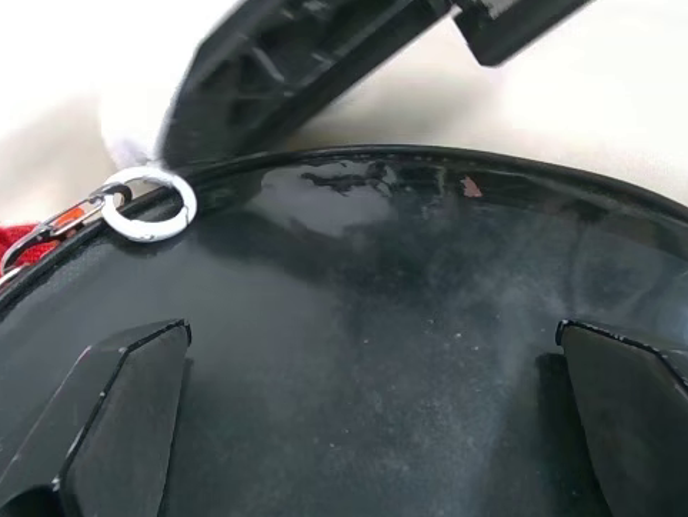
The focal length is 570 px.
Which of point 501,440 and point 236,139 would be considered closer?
point 501,440

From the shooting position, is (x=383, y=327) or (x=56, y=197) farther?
(x=56, y=197)

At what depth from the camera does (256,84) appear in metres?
0.129

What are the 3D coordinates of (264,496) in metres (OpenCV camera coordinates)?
(-0.013, 0.039, 0.089)

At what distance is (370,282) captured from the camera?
0.385 feet

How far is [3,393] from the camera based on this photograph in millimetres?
98

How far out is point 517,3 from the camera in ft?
0.406

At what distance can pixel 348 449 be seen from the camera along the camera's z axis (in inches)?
3.70

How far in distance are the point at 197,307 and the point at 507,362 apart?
62 mm

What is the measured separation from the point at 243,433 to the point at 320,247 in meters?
0.044

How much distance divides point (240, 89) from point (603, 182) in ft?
0.285

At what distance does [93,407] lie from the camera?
0.065 m

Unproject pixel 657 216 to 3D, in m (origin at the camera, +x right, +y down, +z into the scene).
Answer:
(0.069, -0.009, 0.125)

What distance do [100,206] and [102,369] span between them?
0.226ft

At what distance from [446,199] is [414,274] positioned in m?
0.023

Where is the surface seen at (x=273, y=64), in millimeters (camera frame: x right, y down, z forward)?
(-15, -42, 124)

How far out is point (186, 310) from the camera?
4.52 inches

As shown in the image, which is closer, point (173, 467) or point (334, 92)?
point (173, 467)

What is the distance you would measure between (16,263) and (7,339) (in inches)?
0.97

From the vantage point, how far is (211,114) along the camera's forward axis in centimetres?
13.2

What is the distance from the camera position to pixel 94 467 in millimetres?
61
